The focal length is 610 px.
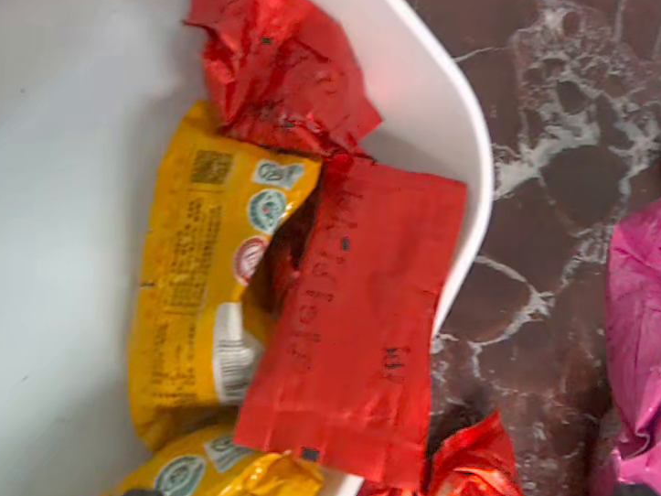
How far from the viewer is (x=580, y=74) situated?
0.36 m

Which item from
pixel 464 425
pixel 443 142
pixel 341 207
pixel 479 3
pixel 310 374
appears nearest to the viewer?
pixel 310 374

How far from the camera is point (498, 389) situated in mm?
309

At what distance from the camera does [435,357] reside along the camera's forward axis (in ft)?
0.96

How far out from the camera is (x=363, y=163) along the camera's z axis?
238mm

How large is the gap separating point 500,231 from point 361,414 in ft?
0.53

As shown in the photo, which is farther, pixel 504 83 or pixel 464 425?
pixel 504 83

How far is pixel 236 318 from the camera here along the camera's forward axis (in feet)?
0.64

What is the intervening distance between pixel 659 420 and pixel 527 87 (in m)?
0.18

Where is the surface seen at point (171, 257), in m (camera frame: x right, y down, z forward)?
(-0.051, 0.002, 0.208)

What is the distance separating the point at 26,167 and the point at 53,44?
4.1cm

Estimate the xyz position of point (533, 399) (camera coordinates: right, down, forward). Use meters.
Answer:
(0.106, 0.071, 0.319)

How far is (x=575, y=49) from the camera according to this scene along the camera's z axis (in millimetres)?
359

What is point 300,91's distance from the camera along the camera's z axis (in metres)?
0.22

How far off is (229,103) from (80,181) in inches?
2.28

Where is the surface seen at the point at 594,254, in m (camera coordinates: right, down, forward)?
(0.156, 0.003, 0.350)

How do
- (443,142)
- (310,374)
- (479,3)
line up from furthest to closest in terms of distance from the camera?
(479,3)
(443,142)
(310,374)

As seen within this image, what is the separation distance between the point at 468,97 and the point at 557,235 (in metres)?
0.14

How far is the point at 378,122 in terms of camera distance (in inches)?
9.94

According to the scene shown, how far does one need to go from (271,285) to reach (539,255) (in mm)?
176

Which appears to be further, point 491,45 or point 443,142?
point 491,45

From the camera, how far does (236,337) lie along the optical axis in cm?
19.4
